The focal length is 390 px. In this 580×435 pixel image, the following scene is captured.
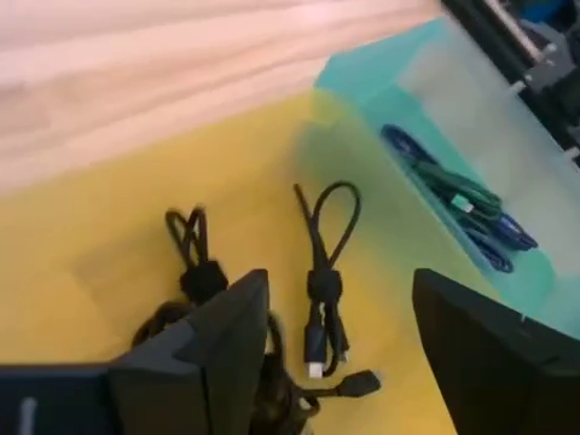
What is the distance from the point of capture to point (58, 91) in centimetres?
21.2

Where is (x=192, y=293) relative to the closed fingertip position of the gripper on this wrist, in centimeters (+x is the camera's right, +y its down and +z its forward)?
(-6.0, 1.5, 7.3)

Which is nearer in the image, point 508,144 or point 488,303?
point 488,303

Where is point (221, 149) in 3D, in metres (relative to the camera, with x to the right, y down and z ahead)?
(-0.041, -0.041, 0.239)

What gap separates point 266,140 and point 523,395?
0.599 ft

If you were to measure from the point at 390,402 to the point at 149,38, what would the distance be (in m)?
0.267

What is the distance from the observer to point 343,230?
0.221m

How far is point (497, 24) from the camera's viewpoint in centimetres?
52.9

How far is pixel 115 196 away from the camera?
19.9cm

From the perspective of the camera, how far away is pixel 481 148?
357 millimetres

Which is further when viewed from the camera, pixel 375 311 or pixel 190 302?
pixel 375 311

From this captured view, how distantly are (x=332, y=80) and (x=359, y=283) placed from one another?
127 mm

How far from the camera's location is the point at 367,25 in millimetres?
394

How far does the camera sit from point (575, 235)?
0.335 metres

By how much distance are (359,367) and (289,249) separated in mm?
77

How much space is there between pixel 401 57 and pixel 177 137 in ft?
0.686

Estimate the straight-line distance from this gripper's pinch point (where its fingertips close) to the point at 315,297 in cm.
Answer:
10.4

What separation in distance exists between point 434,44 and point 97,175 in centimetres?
29.3

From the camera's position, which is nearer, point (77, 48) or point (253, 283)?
point (253, 283)

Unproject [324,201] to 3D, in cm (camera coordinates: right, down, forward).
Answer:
(2.0, -0.9, 22.8)

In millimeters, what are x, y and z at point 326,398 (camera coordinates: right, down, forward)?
(19, 93, 199)

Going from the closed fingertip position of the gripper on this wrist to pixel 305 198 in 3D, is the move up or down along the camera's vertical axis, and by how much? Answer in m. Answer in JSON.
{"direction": "up", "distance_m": 0.032}

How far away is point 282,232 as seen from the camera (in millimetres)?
232

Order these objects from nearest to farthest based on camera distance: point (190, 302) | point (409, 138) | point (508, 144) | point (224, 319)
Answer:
1. point (224, 319)
2. point (190, 302)
3. point (409, 138)
4. point (508, 144)

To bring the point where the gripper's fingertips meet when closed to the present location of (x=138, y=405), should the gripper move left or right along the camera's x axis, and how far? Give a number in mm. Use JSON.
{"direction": "left", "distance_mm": 31}

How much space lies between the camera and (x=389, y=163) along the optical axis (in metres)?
0.204

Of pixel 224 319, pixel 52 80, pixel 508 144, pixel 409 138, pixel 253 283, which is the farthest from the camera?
pixel 508 144
